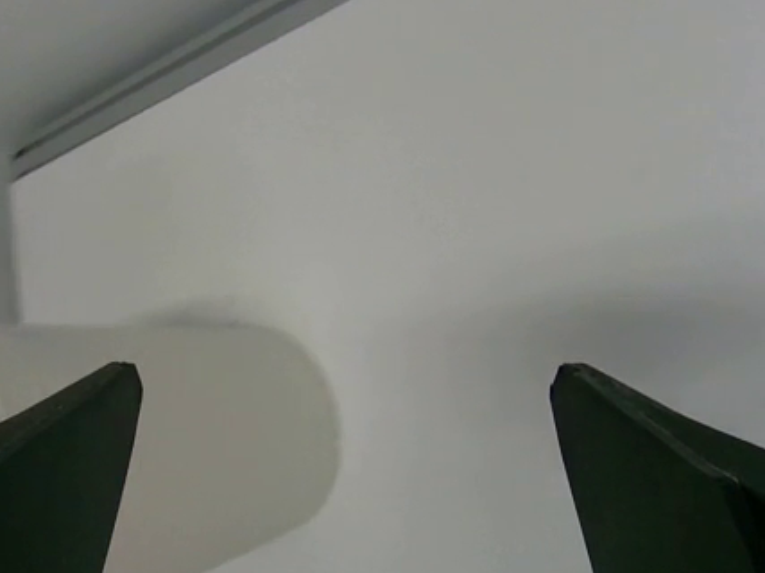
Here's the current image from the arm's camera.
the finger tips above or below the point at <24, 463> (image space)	above
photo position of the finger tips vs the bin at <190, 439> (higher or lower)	higher
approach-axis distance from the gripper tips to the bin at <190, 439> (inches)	4.3
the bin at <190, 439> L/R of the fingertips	left
